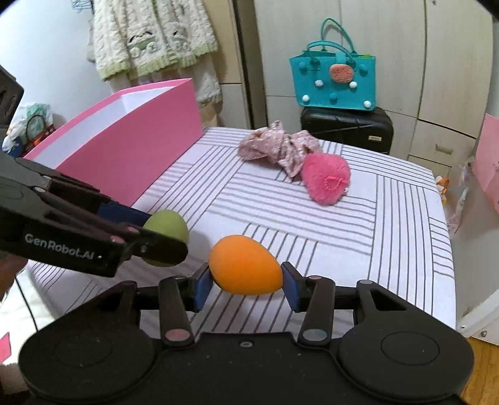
The orange sponge seen at (x=243, y=267) — how wide is it in reality? No need to be exact.
4 centimetres
Between the orange sponge seen at (x=243, y=267) and the pink box seen at (x=122, y=144), which is further from where the shot was taken?
[A] the orange sponge
[B] the pink box
[B]
Which of the two, the green sponge seen at (x=167, y=222) or the fluffy pink pom-pom seen at (x=324, y=173), is further from the camera?
[A] the green sponge
[B] the fluffy pink pom-pom
[B]
